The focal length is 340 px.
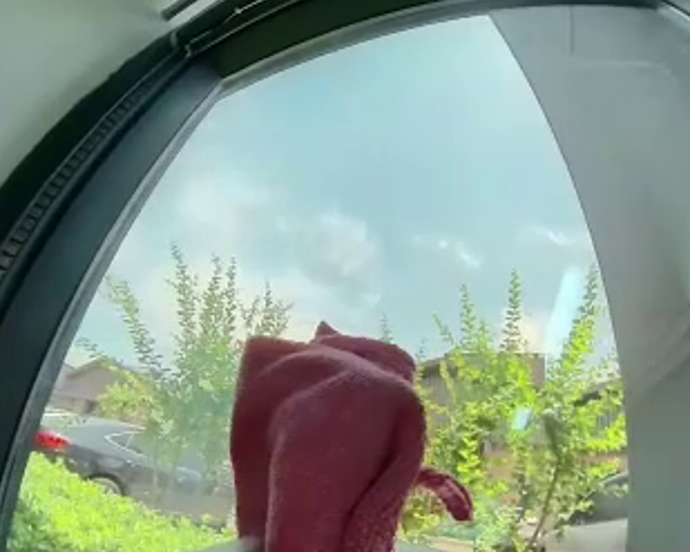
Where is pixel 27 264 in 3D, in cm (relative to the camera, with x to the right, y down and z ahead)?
(-29.7, -3.0, 25.4)

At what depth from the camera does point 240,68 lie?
547 mm

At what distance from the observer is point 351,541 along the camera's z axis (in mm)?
64

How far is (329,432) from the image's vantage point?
8.1 cm

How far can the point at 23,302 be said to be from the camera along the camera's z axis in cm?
24.3

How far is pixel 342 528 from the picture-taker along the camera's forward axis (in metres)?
0.066

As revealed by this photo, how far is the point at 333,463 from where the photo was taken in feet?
0.249

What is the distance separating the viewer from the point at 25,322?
242 mm

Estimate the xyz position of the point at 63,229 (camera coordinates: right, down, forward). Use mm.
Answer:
(-285, -65, 295)

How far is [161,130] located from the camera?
1.429 ft

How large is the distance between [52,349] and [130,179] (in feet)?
0.728

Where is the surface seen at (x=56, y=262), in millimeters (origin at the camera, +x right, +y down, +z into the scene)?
(-286, -31, 282)

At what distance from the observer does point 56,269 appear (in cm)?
28.1

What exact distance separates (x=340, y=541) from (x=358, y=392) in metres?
0.040
